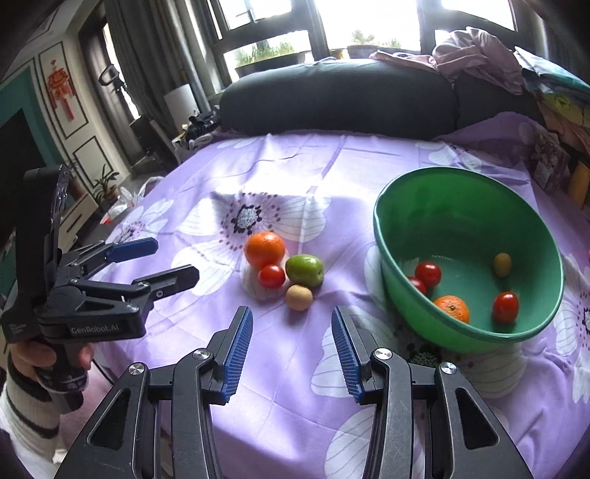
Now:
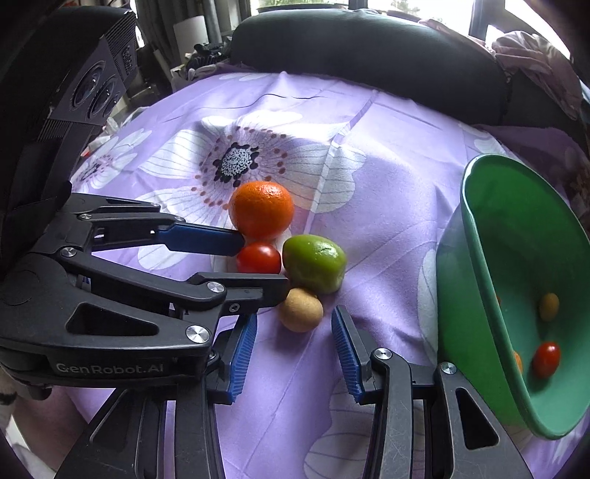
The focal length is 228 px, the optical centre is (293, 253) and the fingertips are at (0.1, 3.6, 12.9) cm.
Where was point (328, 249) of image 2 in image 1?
[309, 259]
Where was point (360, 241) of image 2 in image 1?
[331, 252]
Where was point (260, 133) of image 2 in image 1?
[259, 196]
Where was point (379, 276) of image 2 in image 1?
[343, 269]
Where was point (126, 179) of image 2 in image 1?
[168, 238]
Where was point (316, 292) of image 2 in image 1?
[308, 285]
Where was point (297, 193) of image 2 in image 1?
[289, 232]
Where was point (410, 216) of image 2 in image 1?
[360, 229]
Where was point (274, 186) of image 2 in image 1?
[270, 235]
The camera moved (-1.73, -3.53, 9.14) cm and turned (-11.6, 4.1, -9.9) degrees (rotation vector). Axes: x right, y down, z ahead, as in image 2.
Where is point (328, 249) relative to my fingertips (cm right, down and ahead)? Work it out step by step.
Match in image 1: (309, 259)
Lens distortion: small
Without the rotation = (309, 259) rotated by (11.6, -4.1, 9.9) degrees = (296, 214)
Parallax in y = 214 - 249 = -35 px
Pixels from centre = 214 - 253 = -39 px
Depth = (focal length * move down - pixels from centre * move ahead) / parallax = (228 * (-3.53) - (-39) * 9.14) / (-35) = (-804.84 - (-356.46)) / (-35) = -448.38 / (-35) = 12.8 cm
Right of the camera = (x - centre x) * depth / focal length = (328 - 293) * 12.8 / 228 = 2.0 cm
Down from the camera = (y - centre y) * depth / focal length = (249 - 253) * 12.8 / 228 = -0.2 cm
From the fingertips = (right, down, depth) - fingertips = (2.0, -0.2, 12.8) - (0.1, 3.6, 12.9) = (1.9, -3.8, -0.1) cm
If I closed now, would that point be between the fingertips? no
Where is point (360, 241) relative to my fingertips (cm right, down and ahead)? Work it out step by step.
Match in image 1: (331, 252)
Lens distortion: small
Without the rotation = (331, 252) rotated by (11.6, -4.1, 9.9) degrees = (319, 211)
Parallax in x = 319 - 360 = -41 px
Pixels from centre = 319 - 293 = 26 px
Depth = (focal length * move right - pixels from centre * move ahead) / parallax = (228 * (-1.73) - 26 * 9.14) / (-41) = (-394.44 - 237.64) / (-41) = -632.08 / (-41) = 15.4 cm
Right of the camera = (x - centre x) * depth / focal length = (360 - 293) * 15.4 / 228 = 4.5 cm
Down from the camera = (y - centre y) * depth / focal length = (241 - 253) * 15.4 / 228 = -0.8 cm
From the fingertips = (right, down, depth) - fingertips = (4.5, -0.8, 15.4) - (0.1, 3.6, 12.9) = (4.4, -4.4, 2.5) cm
If I closed now, would that point be between the fingertips? no
